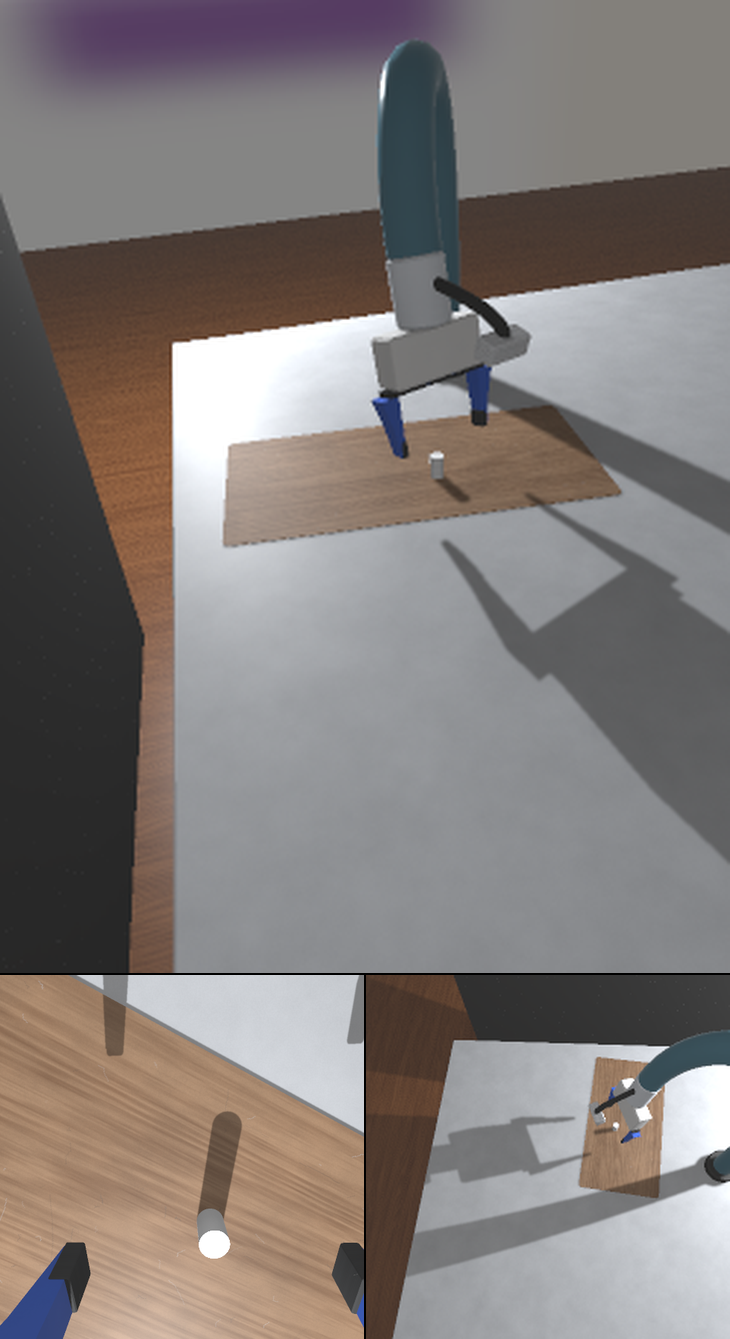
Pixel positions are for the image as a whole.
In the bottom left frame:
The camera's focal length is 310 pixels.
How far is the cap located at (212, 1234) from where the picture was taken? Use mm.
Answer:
Close to 154 mm.
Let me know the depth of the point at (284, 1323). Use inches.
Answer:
Depth: 7.8 in.
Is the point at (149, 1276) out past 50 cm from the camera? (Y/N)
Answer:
N
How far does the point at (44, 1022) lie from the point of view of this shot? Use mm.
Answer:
It's roughly 158 mm from the lens.
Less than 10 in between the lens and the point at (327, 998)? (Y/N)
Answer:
Y
